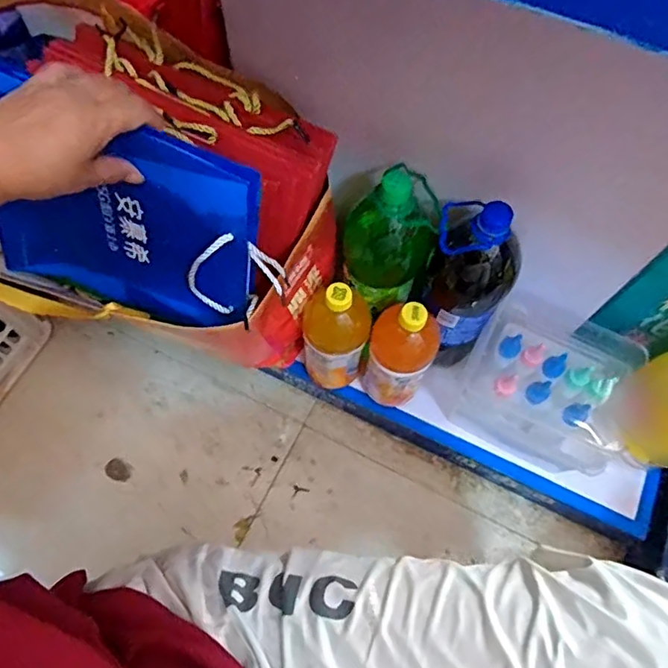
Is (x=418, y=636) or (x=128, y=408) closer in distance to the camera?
(x=418, y=636)

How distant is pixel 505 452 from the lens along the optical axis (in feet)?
2.492

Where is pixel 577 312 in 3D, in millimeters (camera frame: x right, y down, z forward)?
(306, -28, 671)

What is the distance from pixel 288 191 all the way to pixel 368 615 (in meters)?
0.348

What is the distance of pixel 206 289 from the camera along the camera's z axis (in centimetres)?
50.5

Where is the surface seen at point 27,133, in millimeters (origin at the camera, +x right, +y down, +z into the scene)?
(-209, -137, 364)

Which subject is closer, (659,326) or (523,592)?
(523,592)

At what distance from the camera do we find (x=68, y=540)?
75.8 cm

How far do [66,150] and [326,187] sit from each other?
0.231 metres

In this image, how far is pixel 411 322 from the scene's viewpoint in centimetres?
59.2

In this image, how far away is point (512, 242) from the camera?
22.31 inches

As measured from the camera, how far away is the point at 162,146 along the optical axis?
40.6 centimetres

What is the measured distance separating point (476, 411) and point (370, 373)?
16.0cm

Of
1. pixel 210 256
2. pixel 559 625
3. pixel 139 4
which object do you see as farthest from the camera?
pixel 139 4

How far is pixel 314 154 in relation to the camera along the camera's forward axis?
487 mm

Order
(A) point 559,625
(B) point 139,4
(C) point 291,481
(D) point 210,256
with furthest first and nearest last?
(C) point 291,481 > (B) point 139,4 > (D) point 210,256 > (A) point 559,625

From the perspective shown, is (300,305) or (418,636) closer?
(418,636)

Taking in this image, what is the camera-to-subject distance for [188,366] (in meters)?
0.874

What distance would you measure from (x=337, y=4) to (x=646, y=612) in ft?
1.878

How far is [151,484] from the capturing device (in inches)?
31.70

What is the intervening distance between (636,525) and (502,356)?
291 mm

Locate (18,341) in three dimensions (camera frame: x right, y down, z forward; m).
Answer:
(-0.500, 0.011, 0.844)
